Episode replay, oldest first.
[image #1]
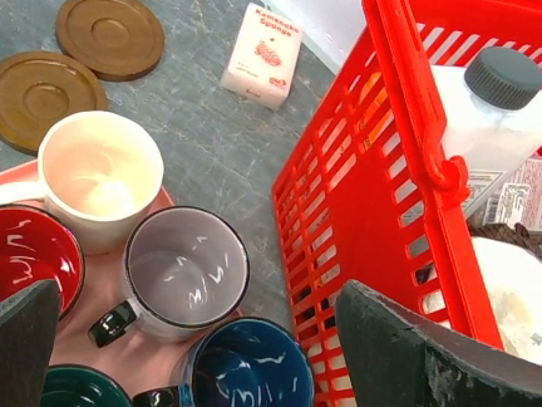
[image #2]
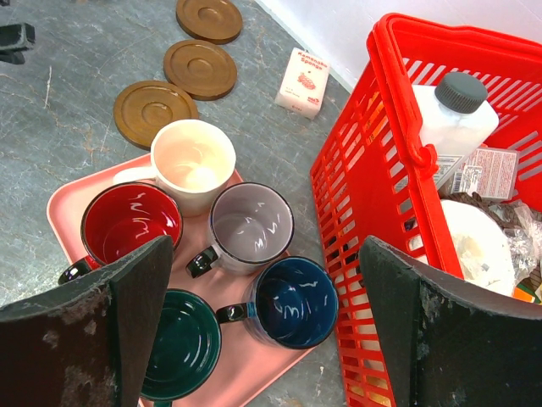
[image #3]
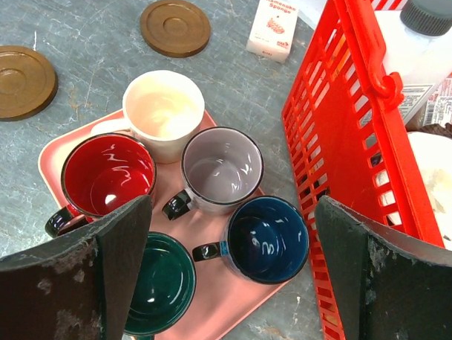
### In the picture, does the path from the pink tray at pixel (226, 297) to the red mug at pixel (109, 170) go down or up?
Up

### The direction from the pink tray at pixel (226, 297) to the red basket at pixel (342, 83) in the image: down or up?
Up

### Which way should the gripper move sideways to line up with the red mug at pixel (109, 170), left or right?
Left

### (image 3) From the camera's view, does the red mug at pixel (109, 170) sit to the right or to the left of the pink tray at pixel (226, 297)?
Left

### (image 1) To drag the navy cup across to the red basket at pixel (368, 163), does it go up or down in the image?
Up

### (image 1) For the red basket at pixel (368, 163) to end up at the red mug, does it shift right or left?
Left

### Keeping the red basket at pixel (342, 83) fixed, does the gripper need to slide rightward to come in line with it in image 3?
Yes

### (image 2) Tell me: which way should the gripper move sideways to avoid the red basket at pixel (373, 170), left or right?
Left

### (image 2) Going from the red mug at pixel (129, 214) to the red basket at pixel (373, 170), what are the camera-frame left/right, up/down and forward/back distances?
Right by 0.248m, up by 0.042m and back by 0.044m

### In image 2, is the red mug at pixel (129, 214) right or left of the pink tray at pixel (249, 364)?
Left

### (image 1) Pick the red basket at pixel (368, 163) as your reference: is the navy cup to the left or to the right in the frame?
Left

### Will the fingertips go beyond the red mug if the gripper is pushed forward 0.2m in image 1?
Yes

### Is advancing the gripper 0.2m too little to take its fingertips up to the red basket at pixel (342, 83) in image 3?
No

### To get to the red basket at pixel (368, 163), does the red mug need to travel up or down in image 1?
Up

